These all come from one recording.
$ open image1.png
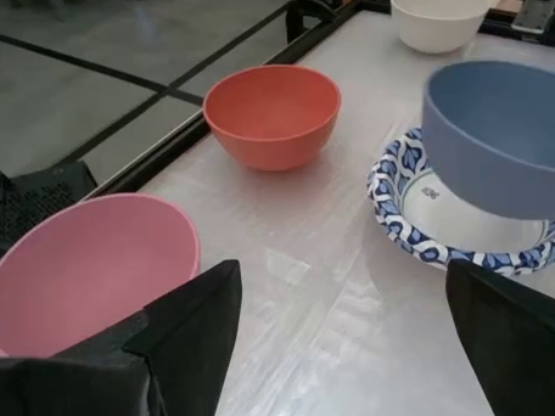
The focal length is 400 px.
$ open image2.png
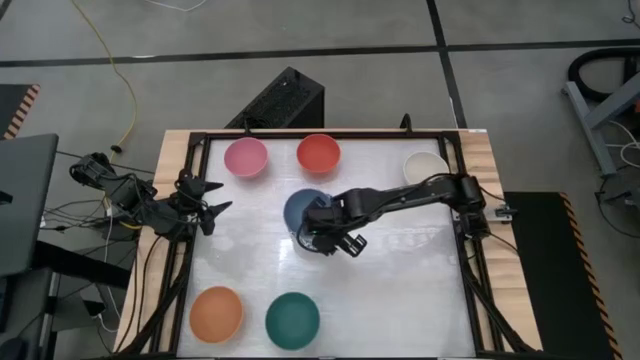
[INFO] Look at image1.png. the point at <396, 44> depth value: 67.6 cm
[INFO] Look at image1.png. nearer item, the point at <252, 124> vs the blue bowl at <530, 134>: the blue bowl at <530, 134>
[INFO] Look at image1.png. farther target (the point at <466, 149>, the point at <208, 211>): the point at <208, 211>
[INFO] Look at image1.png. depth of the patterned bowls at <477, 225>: 36.6 cm
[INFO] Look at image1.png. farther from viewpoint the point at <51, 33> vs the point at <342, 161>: the point at <51, 33>
